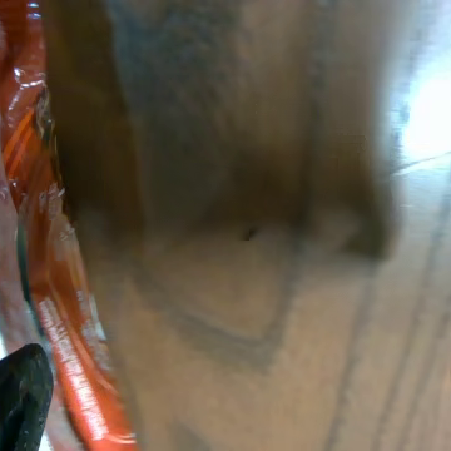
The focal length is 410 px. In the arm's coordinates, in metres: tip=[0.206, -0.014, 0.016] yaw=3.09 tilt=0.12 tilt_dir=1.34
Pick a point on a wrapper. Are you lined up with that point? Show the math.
Wrapper: pixel (11, 252)
Where the gripper would land: (248, 288)
Error right in the picture ≈ -0.058 m
Error up in the picture ≈ 0.021 m
Picture right, in the arm's axes = (cos(yaw), sin(yaw)) = (cos(3.09), sin(3.09)) = (-0.999, 0.052)
Picture up, in the arm's axes = (-sin(yaw), cos(yaw)) = (-0.052, -0.999)
Move = error right × picture right + error up × picture up = -0.058 × (-0.999, 0.052) + 0.021 × (-0.052, -0.999) = (0.057, -0.024) m
Target = tip + move = (0.206, -0.014) + (0.057, -0.024) = (0.263, -0.038) m
Distance to move = √(0.057² + (-0.024)²) = 0.062 m
Lined up (within 0.02 m)? 0.062 ≥ 0.02, so no
